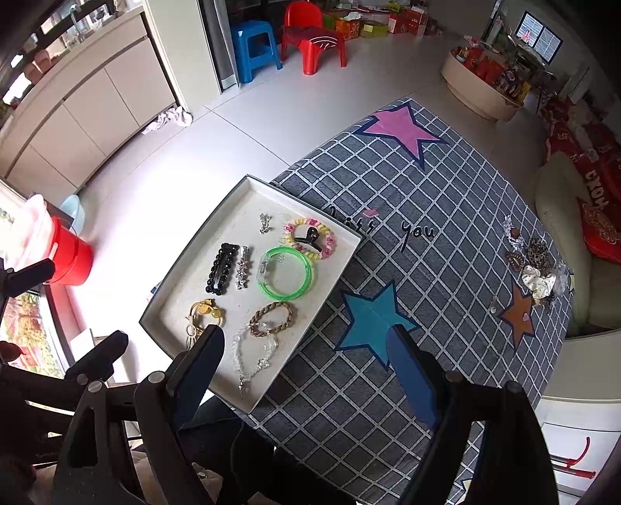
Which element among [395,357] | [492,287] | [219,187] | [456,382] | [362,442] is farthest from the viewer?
[219,187]

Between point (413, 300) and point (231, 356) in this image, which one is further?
point (413, 300)

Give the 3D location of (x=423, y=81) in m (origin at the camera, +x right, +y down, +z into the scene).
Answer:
(1.012, -1.561, 1.391)

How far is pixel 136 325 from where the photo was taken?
33.91 inches

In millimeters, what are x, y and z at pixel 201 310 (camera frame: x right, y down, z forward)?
(-150, 66, 321)

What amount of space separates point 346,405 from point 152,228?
111.5 centimetres

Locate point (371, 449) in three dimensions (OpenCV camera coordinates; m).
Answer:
(0.103, 0.284, 0.277)

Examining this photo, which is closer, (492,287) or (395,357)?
(395,357)

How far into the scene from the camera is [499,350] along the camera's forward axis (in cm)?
31.7

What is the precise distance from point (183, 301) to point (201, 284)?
0.131 feet

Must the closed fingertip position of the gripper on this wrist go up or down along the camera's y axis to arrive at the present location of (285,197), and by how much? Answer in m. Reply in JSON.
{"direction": "up", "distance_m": 0.140}

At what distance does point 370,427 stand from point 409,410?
2.63 inches

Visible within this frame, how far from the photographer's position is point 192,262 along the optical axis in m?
0.35

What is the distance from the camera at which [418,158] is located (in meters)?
0.42

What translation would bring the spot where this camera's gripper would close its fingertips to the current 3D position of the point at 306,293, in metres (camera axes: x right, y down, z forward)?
(0.001, 0.003, 0.210)

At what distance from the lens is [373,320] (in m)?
0.34

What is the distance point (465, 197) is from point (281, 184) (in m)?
0.38

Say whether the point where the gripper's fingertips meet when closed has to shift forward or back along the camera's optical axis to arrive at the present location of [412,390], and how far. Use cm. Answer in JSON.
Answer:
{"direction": "back", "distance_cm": 4.8}

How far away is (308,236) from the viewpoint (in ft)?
1.14

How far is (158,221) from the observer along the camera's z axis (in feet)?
3.25

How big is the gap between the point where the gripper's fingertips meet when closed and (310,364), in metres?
0.21

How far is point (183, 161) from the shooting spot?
108.8cm

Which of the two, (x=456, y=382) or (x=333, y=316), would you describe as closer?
(x=456, y=382)

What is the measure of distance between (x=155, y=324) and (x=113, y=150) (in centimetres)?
150.1

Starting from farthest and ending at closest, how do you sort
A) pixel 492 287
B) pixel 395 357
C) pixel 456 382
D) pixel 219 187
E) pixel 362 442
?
pixel 219 187 → pixel 492 287 → pixel 362 442 → pixel 395 357 → pixel 456 382

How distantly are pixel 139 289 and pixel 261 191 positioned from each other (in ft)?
2.92

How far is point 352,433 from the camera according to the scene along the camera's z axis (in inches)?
11.26
